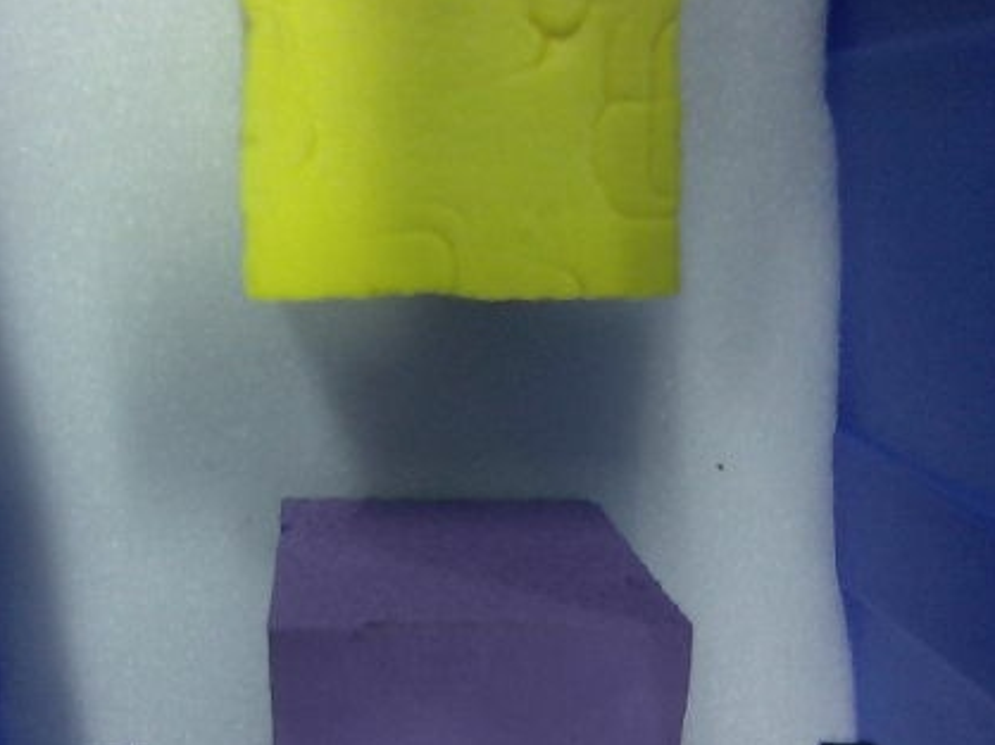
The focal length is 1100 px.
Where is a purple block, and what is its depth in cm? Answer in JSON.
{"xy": [477, 720], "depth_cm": 15.7}
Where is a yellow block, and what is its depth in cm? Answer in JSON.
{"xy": [453, 44], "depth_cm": 14.2}
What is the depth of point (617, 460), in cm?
21.5
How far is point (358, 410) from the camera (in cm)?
21.1
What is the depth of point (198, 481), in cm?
21.1
